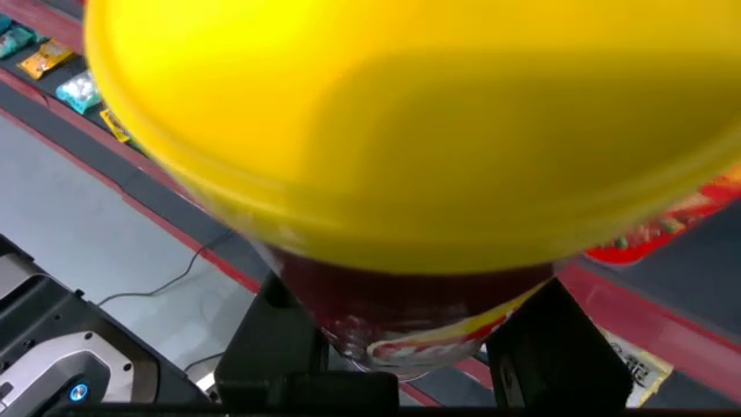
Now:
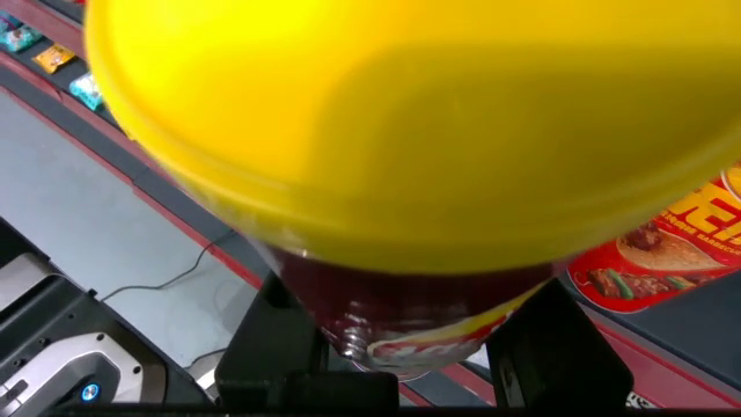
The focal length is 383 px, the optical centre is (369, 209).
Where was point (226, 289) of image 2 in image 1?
[216, 296]
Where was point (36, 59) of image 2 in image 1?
[21, 65]
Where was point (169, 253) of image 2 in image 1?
[160, 258]
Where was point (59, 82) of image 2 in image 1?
[45, 88]
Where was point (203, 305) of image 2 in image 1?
[196, 310]
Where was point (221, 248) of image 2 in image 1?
[214, 252]
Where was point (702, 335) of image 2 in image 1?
[696, 284]
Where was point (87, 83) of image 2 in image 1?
[74, 88]
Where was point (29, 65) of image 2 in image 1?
[14, 71]
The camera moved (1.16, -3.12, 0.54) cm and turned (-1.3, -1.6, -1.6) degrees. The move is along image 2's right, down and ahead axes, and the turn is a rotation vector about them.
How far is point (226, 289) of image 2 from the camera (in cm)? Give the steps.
Match in image 1: (216, 296)
Lens distortion: small
Without the rotation = (216, 296) rotated by (1.3, 1.6, 1.6) degrees = (227, 282)
Shift in y = 282 − 289 = -7 px, too small to triangulate
Estimated depth ≈ 125.4 cm
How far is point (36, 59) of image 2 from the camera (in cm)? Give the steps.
Match in image 1: (21, 65)
Lens distortion: small
Without the rotation = (21, 65) rotated by (1.3, 1.6, 1.6) degrees = (41, 49)
Shift in y = 49 − 59 = -10 px
Pixels from centre = 49 − 209 = -160 px
Depth = (focal length × move down − pixels from centre × move ahead) ÷ shift = (383 × (-3.12) − (-160) × 0.54) ÷ (-10) = (-1194.96 − (-86.4)) ÷ (-10) = -1108.56 ÷ (-10) = 110.9 cm
